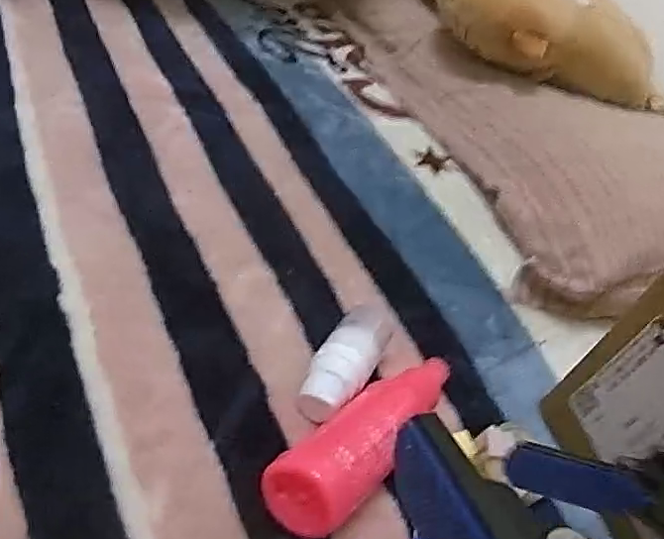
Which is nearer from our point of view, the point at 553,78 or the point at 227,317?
the point at 227,317

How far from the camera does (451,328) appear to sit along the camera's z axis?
13.09 inches

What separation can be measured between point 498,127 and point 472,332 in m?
0.201

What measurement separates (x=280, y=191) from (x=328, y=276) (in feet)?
0.218

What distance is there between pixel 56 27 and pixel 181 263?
0.241 metres

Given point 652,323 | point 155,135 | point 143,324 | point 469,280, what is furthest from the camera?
point 469,280

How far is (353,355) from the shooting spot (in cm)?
25.4

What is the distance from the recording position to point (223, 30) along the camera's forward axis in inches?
19.37

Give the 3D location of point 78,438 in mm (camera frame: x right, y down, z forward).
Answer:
(-83, 58, 187)

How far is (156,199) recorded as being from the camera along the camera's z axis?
29.5 centimetres

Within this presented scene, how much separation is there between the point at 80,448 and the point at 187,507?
4.2cm

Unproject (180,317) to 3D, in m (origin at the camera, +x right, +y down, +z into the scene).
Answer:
(-0.063, 0.020, 0.248)

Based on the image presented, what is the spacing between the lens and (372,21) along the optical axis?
585mm

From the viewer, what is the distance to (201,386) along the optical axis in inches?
9.00

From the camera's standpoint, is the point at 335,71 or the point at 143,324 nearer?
the point at 143,324

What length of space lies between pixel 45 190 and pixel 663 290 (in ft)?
0.965

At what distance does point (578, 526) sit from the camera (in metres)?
0.274

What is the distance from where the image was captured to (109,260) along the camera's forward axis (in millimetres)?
250

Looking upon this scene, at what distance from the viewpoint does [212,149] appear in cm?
35.1

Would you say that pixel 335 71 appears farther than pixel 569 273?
Yes

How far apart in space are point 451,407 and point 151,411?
149 millimetres

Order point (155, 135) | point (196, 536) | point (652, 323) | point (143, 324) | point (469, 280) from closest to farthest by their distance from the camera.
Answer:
point (196, 536) < point (143, 324) < point (652, 323) < point (155, 135) < point (469, 280)

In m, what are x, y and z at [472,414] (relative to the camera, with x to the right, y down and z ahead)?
(0.072, 0.071, 0.293)
